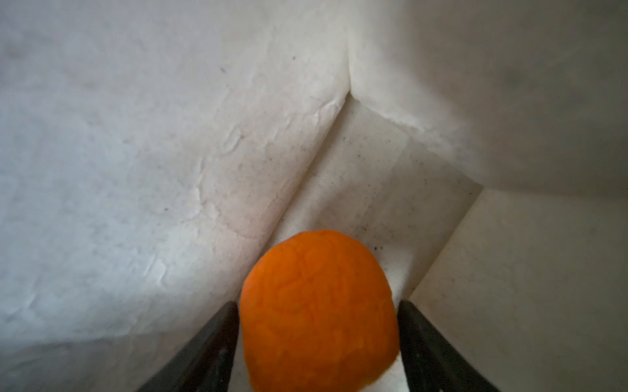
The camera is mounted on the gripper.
Operator: Quick one: pixel (x=229, y=147) or pixel (x=324, y=220), which is farther out from the camera? Return JSON.
Robot: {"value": "pixel (x=324, y=220)"}
Operator: Depth estimate for pixel (x=333, y=244), please. Measure in millimetres. Return JSON.
Robot: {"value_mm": 84}
Operator: i need the depth for pixel (x=280, y=78)
Measure in millimetres. Return JSON.
Robot: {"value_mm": 71}
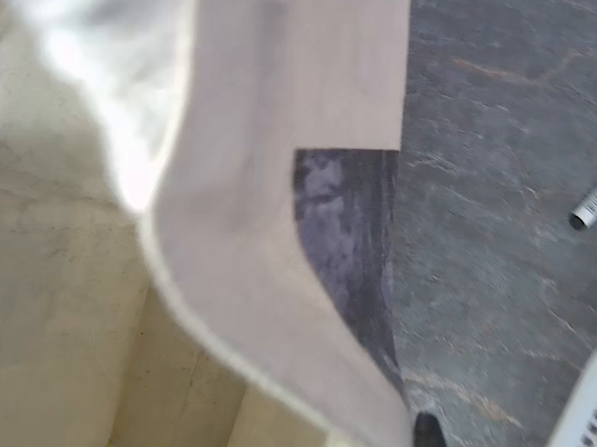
Operator: Depth estimate for pixel (x=577, y=66), please. Measure in millimetres. Return JSON.
Robot: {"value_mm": 327}
Operator: i need the depth for pixel (x=556, y=75)
Measure in millimetres. Return JSON.
Robot: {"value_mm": 332}
